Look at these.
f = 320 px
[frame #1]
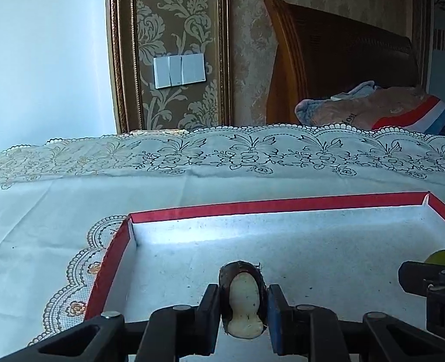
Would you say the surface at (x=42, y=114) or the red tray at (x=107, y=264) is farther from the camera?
the surface at (x=42, y=114)

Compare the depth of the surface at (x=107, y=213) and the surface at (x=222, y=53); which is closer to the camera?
the surface at (x=107, y=213)

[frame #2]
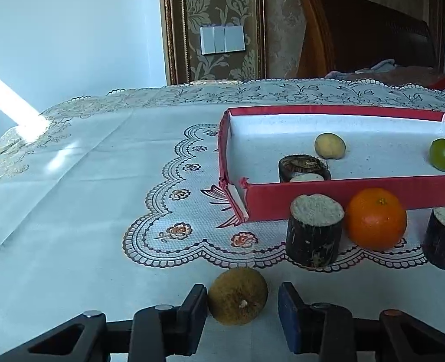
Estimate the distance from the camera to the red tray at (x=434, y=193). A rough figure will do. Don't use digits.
twenty-two centimetres

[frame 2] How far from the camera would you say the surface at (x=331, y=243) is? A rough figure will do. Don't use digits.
eighteen centimetres

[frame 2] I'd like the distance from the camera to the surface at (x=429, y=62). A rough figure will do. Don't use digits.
two hundred nine centimetres

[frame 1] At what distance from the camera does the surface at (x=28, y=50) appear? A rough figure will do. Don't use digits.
sixty-six centimetres

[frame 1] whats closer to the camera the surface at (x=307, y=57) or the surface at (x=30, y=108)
the surface at (x=30, y=108)

